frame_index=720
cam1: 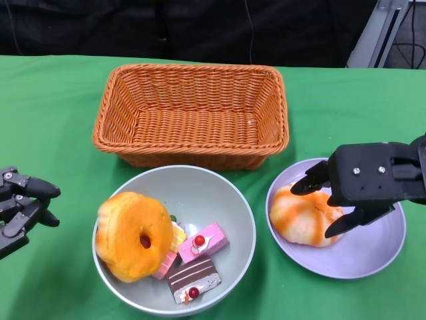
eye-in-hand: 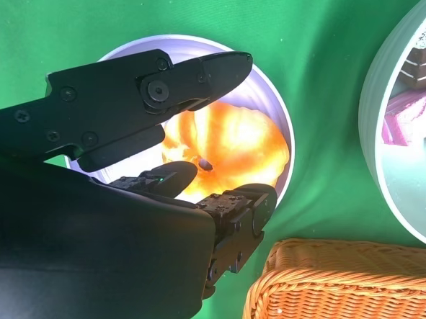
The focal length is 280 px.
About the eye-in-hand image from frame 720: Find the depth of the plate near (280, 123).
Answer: approximately 230 mm
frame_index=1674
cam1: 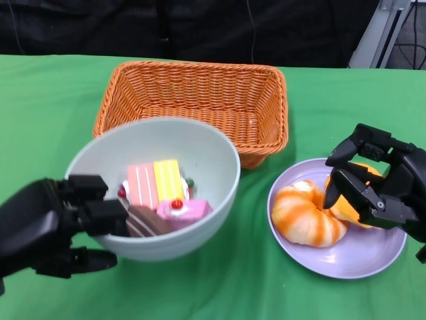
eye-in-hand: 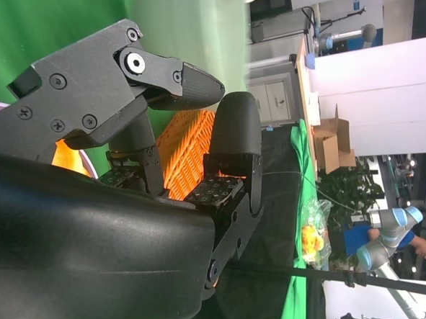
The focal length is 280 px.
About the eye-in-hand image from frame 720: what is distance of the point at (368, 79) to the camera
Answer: approximately 200 mm
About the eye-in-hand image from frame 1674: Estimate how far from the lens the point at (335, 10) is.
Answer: approximately 4237 mm
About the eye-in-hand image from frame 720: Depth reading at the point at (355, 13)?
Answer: approximately 211 mm
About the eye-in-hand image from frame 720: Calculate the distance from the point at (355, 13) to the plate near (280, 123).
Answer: approximately 103 mm
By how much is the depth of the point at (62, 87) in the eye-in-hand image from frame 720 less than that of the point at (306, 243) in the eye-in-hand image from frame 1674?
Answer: 979 mm
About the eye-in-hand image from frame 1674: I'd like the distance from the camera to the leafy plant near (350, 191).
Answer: approximately 4788 mm
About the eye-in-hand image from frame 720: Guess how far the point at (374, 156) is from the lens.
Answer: approximately 163 mm
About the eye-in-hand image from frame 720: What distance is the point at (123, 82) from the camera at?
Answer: approximately 77 mm
